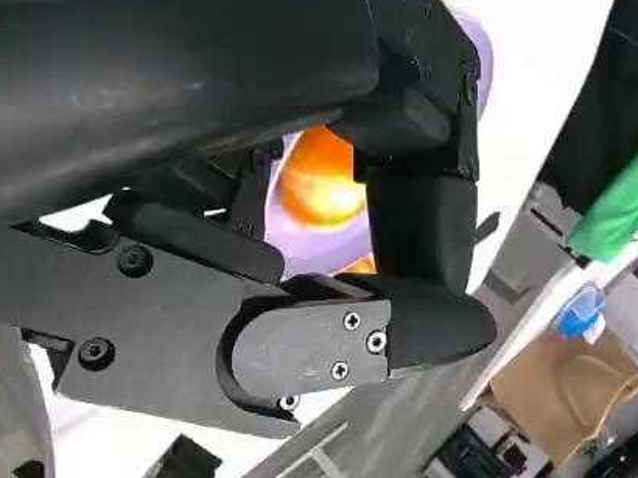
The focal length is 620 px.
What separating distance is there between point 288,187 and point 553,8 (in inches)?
10.60

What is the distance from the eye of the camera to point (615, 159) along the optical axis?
2.625 ft

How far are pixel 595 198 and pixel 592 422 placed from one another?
640mm

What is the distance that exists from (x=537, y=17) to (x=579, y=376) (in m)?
1.04

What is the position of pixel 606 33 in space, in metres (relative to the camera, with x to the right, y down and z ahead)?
(0.347, -0.251, 0.713)

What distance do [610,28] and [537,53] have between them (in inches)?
11.54

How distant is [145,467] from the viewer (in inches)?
20.02

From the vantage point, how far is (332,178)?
32.1 cm

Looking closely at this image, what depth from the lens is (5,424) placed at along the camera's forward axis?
1.59 metres

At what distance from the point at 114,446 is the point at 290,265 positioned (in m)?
0.18

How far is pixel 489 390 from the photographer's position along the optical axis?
54.46 inches

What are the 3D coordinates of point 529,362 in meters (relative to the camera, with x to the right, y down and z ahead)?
(0.472, 0.277, 1.326)

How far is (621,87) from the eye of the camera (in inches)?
29.32

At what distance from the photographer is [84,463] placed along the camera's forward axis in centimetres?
43.1

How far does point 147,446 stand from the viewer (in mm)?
479

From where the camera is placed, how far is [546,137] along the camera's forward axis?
646 millimetres

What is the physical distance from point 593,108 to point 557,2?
1.252 ft

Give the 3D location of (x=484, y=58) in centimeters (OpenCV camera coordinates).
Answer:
(10.1, -11.0, 36.7)
